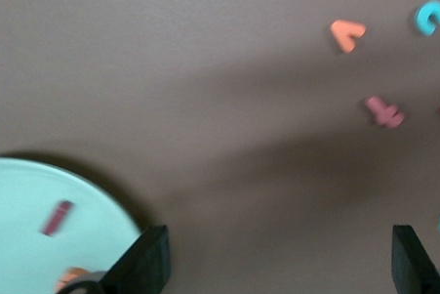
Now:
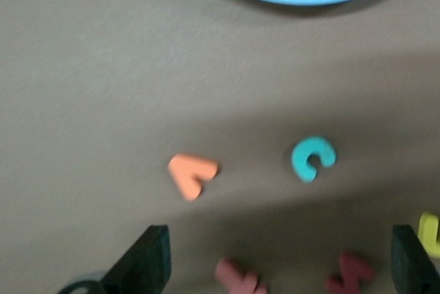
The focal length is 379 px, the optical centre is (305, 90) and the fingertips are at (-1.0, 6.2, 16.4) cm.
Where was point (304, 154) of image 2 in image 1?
[425, 14]
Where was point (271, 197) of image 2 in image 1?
[403, 49]
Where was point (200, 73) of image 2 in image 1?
out of view
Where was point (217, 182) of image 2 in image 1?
[365, 38]
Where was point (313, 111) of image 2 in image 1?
out of view
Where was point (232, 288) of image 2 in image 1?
[379, 113]
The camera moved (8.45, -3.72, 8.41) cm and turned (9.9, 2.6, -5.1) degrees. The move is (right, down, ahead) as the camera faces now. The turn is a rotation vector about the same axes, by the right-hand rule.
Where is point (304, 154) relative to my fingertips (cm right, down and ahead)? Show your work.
In image 1: (425, 14)
Lens distortion: small
With the camera's turn undone = (425, 14) rotated by (-9.9, -2.6, 5.1) degrees = (408, 91)
Parallax in x = 408 - 304 = 104 px
Pixels from centre = 408 - 305 = 103 px
Depth = (focal length * move right - pixels from centre * move ahead) / parallax = (379 * 8.45 - 103 * 8.41) / 104 = (3202.55 - 866.23) / 104 = 2336.32 / 104 = 22.5 cm
Right of the camera = (x - centre x) * depth / focal length = (304 - 305) * 22.5 / 379 = -0.1 cm
Down from the camera = (y - centre y) * depth / focal length = (154 - 90) * 22.5 / 379 = 3.8 cm
From the fingertips = (right, down, depth) - fingertips = (-0.1, 3.8, 22.5) - (-1.0, 6.2, 16.4) = (0.9, -2.4, 6.1) cm
Would the fingertips close on that exact spot? no
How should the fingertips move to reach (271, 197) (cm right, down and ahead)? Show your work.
In image 1: (403, 49)
Lens distortion: small
With the camera's turn undone = (403, 49) rotated by (-9.9, -2.6, 5.1) degrees = (385, 123)
Parallax in x = 385 - 271 = 114 px
Pixels from centre = 385 - 305 = 80 px
Depth = (focal length * move right - pixels from centre * move ahead) / parallax = (379 * 8.45 - 80 * 8.41) / 114 = (3202.55 - 672.8) / 114 = 2529.75 / 114 = 22.2 cm
Right of the camera = (x - centre x) * depth / focal length = (271 - 305) * 22.2 / 379 = -2.0 cm
Down from the camera = (y - centre y) * depth / focal length = (197 - 90) * 22.2 / 379 = 6.3 cm
From the fingertips = (right, down, depth) - fingertips = (-2.0, 6.3, 22.2) - (-1.0, 6.2, 16.4) = (-1.0, 0.1, 5.8) cm
Would the fingertips close on that exact spot? no
